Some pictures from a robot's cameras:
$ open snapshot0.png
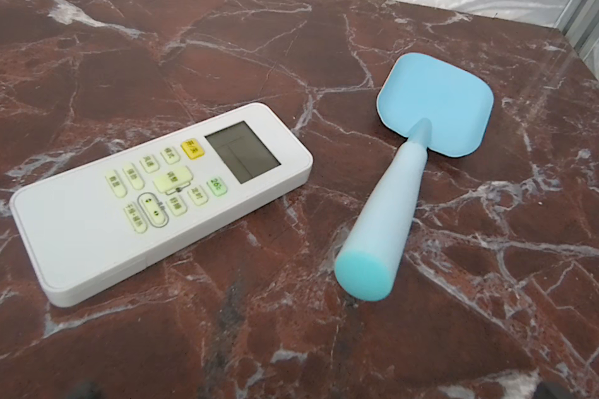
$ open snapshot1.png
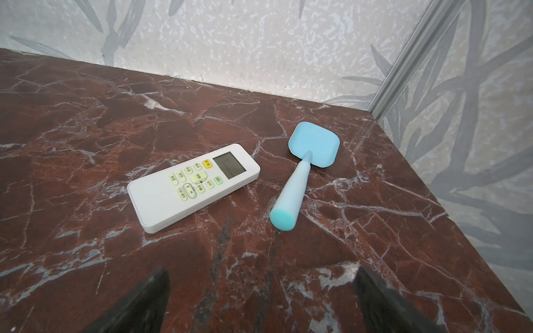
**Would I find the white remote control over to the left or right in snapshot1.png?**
left

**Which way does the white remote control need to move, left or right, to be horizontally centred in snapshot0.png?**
right

